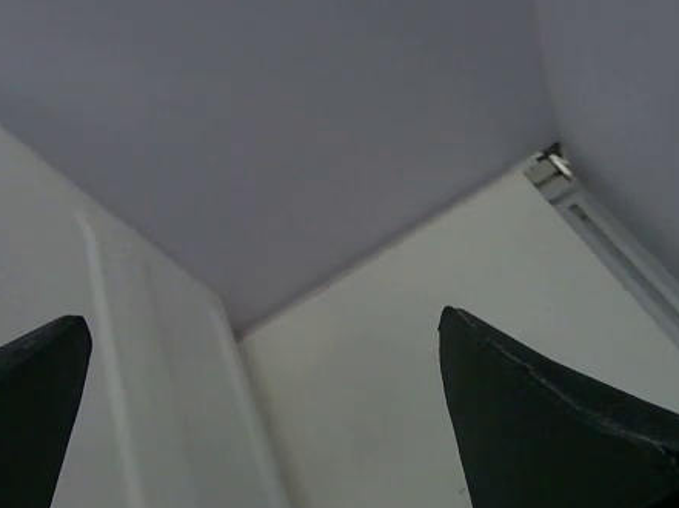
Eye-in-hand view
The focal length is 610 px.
For this image, determine the depth of the spot at pixel (x=465, y=50). I need it in meters. Return JSON. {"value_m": 0.548}
depth from camera for the spot at pixel (x=294, y=457)
I need it in meters. Return JSON. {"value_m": 0.664}
Where along the depth axis is the spot at pixel (x=433, y=185), counting from the camera? I need it in meters. Return JSON. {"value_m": 0.674}
Please tell me the depth of the spot at pixel (x=276, y=187) as seen from the camera. I need it in meters. Return JSON. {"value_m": 0.584}
